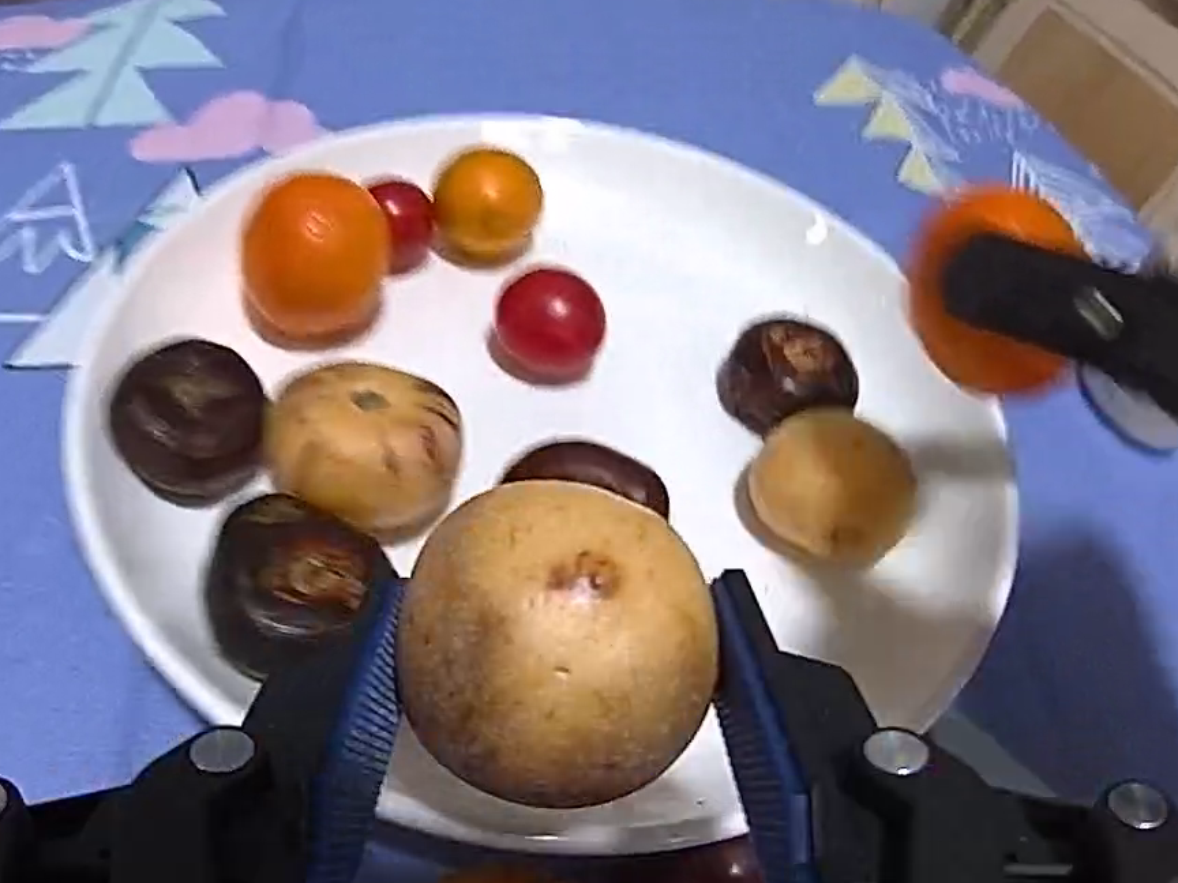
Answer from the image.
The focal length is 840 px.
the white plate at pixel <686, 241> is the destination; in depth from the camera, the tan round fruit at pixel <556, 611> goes farther
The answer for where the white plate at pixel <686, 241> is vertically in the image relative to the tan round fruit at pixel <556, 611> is up.
